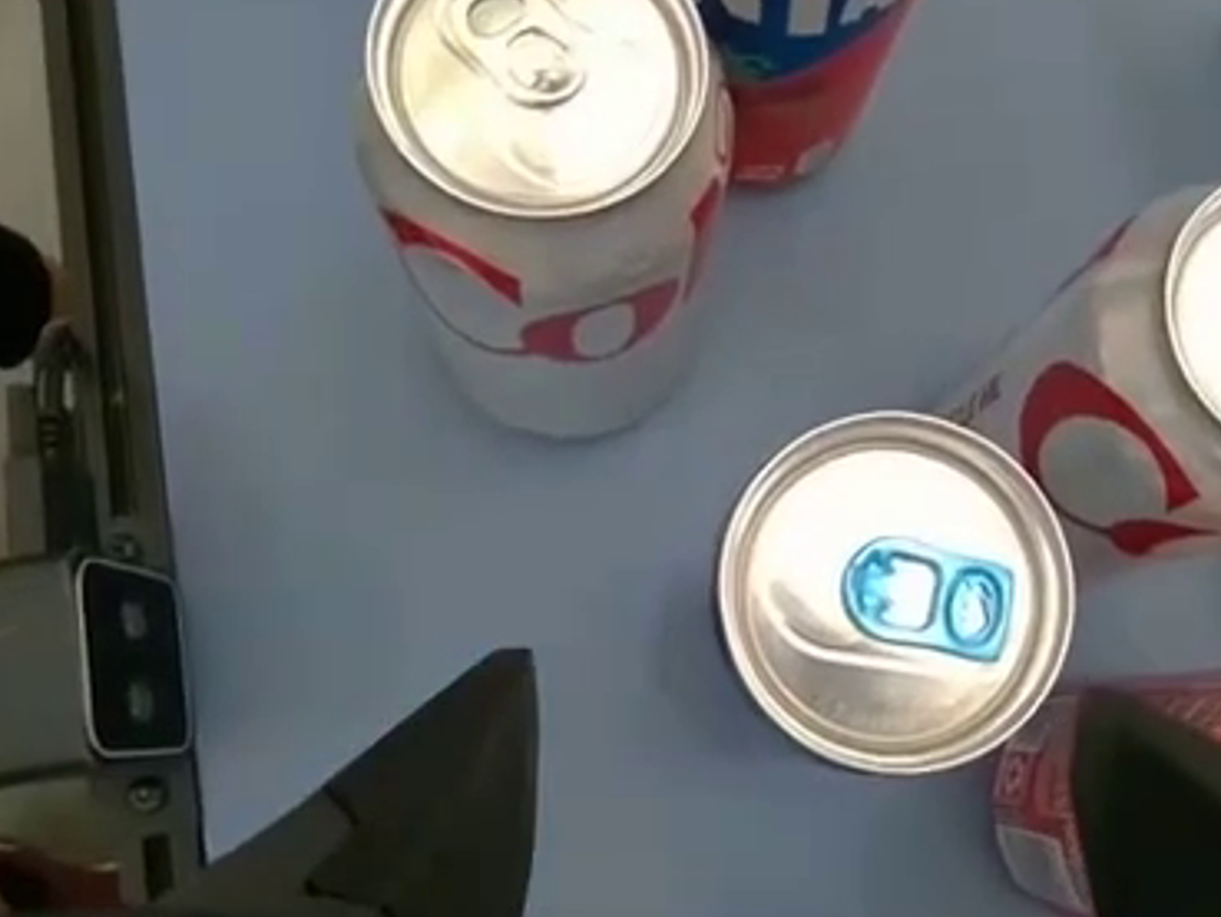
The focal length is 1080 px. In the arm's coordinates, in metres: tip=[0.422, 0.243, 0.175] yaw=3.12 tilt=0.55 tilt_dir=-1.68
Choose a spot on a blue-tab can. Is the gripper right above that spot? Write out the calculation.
Blue-tab can: at (891, 594)
Spot straight below the gripper: (796, 740)
Error right in the picture: about 0.014 m
Error up in the picture: about 0.020 m
Picture right, in the arm's axes = (cos(yaw), sin(yaw)) = (cos(3.12), sin(3.12)) = (-1.000, 0.022)
Picture up, in the arm's axes = (-sin(yaw), cos(yaw)) = (-0.022, -1.000)
Move = error right * picture right + error up * picture up = 0.014 * (-1.000, 0.022) + 0.020 * (-0.022, -1.000) = (-0.014, -0.020) m
Target = tip + move = (0.422, 0.243) + (-0.014, -0.020) = (0.408, 0.223) m
Length of the move = sqrt((-0.014)^2 + (-0.020)^2) = 0.024 m
Lined up (within 0.02 m)? 0.024 >= 0.02, so no
